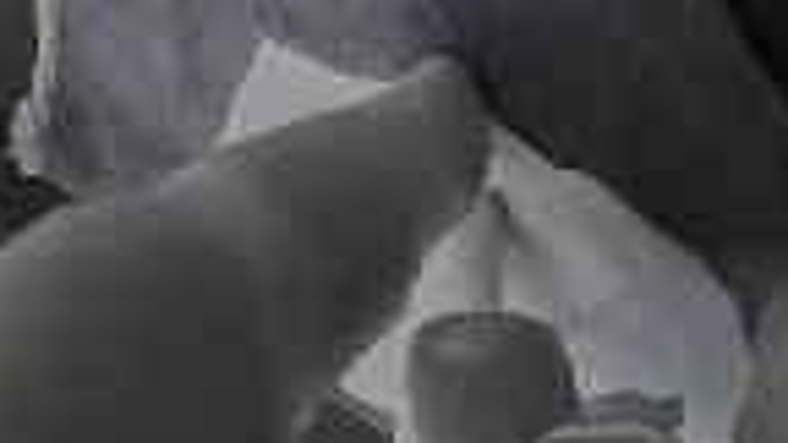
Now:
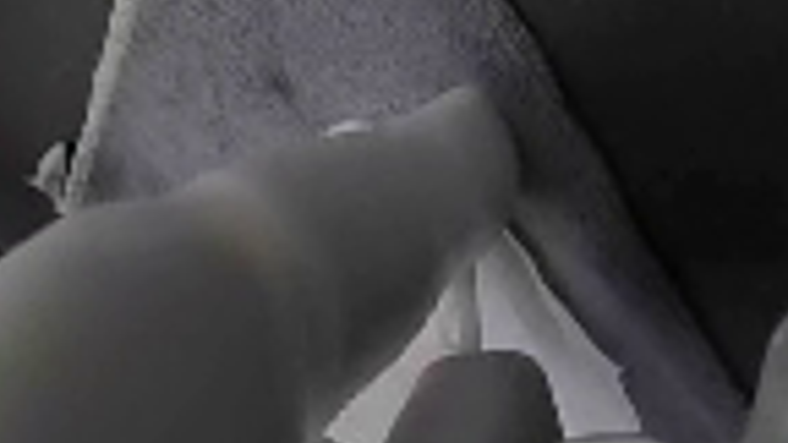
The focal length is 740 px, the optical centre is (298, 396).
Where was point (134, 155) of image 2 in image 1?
[95, 89]
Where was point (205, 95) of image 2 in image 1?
out of view
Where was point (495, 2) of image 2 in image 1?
out of view
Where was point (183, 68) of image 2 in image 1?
out of view
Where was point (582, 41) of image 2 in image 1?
out of view
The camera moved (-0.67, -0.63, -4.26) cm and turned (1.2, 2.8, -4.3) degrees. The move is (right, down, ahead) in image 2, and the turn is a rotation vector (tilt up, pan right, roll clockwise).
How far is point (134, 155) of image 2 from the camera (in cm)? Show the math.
In image 1: (95, 89)
Lens distortion: too large to triangulate
Estimated depth ≈ 23.5 cm
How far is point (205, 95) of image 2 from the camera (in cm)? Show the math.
In image 1: out of view, so can't triangulate
Estimated depth ≈ 17.8 cm
